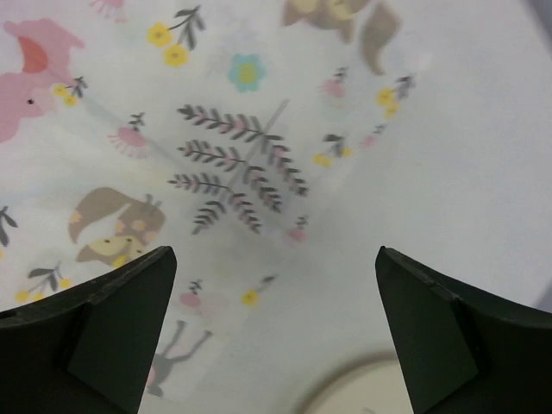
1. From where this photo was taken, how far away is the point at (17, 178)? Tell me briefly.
Looking through the camera, the point at (17, 178) is about 20.6 centimetres away.
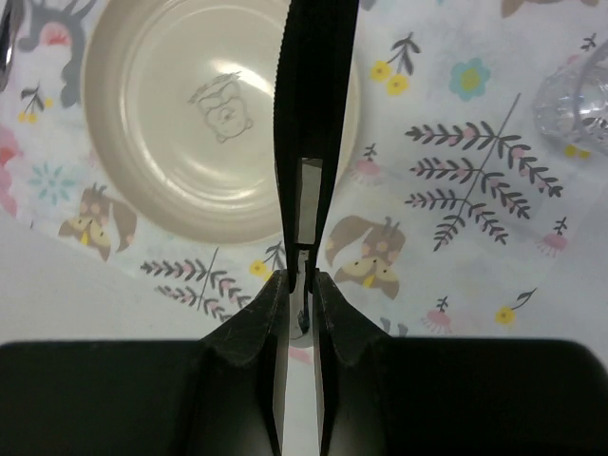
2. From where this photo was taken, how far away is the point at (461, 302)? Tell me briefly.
Looking through the camera, the point at (461, 302) is about 28.4 centimetres away.
